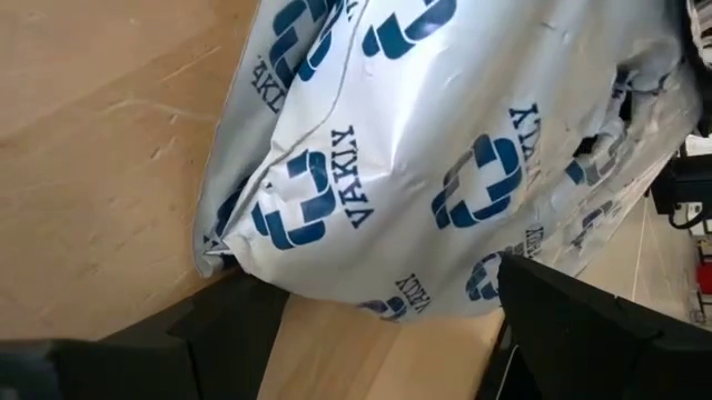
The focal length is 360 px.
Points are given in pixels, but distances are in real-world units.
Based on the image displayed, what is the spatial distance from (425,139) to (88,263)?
6.4 centimetres

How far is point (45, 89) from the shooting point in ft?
0.204

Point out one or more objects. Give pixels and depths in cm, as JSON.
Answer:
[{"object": "silver pouch", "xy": [446, 167], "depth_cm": 7.0}]

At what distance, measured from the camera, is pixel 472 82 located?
63mm

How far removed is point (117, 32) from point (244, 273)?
2.22 inches

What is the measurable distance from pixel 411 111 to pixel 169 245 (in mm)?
54

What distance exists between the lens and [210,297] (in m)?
0.073

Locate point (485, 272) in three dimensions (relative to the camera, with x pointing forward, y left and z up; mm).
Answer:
(103, -36, -20)

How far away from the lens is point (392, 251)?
0.079 m

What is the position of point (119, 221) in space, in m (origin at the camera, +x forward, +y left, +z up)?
(0.067, 0.045, -0.003)

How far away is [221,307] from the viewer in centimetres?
7.0

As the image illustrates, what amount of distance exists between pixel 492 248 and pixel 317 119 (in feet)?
0.198

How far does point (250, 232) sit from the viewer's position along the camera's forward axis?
76mm

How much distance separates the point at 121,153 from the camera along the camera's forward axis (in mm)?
68

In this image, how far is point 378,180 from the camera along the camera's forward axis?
67 mm
